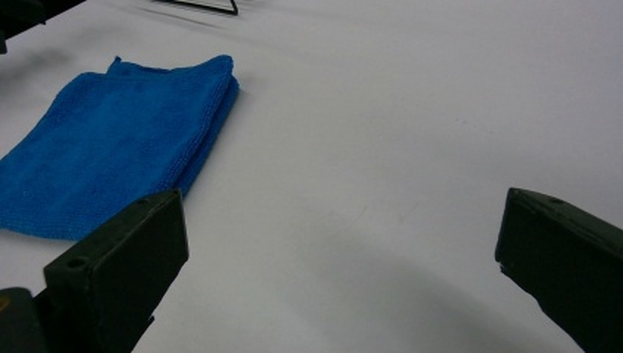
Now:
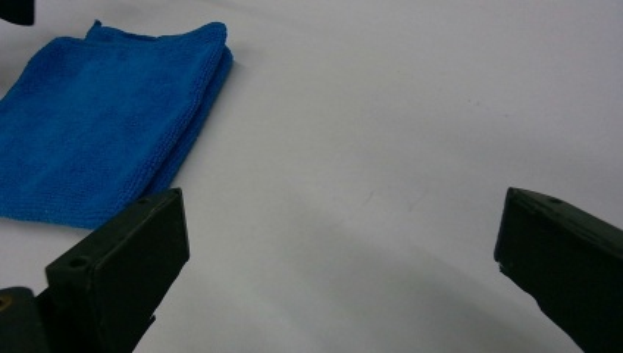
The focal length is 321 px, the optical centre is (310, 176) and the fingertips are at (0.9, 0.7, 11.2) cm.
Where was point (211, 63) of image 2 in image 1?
[219, 91]
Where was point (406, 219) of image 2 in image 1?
[397, 231]
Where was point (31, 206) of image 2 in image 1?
[56, 225]
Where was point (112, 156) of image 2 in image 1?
[129, 178]
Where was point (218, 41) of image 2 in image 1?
[225, 72]
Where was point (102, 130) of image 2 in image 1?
[120, 155]
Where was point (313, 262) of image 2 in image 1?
[310, 272]
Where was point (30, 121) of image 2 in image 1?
[56, 148]
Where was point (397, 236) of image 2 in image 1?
[389, 246]
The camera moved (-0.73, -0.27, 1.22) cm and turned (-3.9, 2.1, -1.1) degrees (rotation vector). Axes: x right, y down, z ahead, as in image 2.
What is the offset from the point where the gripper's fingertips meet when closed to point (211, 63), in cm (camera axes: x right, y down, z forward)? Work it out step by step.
Match in image 1: (219, 91)
Lens distortion: small
Without the rotation = (219, 91) rotated by (3.9, -2.1, 1.1) degrees = (206, 64)
Disparity in x = 206 - 211 = -5 px, too small to triangulate
Depth ~ 20.9 cm
Right of the camera = (x - centre x) * depth / focal length = (211 - 310) * 20.9 / 321 = -6.4 cm
Down from the camera = (y - centre y) * depth / focal length = (63 - 176) * 20.9 / 321 = -7.4 cm
From the fingertips = (right, down, depth) - fingertips = (-6.4, -7.4, 20.9) - (0.9, 0.7, 11.2) = (-7.3, -8.1, 9.7) cm
Between the fingers? no
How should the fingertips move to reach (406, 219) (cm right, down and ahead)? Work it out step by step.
Match in image 1: (397, 231)
Lens distortion: small
Without the rotation = (397, 231) rotated by (3.9, -2.1, 1.1) degrees = (383, 210)
Disparity in x = 383 - 406 = -23 px
Pixels from centre = 383 - 310 = 73 px
Depth = (focal length * move right - pixels from centre * move ahead) / disparity = (321 * (-0.73) - 73 * 1.22) / (-23) = (-234.33 - 89.06) / (-23) = -323.39 / (-23) = 14.1 cm
Right of the camera = (x - centre x) * depth / focal length = (406 - 310) * 14.1 / 321 = 4.2 cm
Down from the camera = (y - centre y) * depth / focal length = (219 - 176) * 14.1 / 321 = 1.9 cm
From the fingertips = (right, down, depth) - fingertips = (4.2, 1.9, 14.1) - (0.9, 0.7, 11.2) = (3.3, 1.2, 2.9) cm
Between the fingers? no
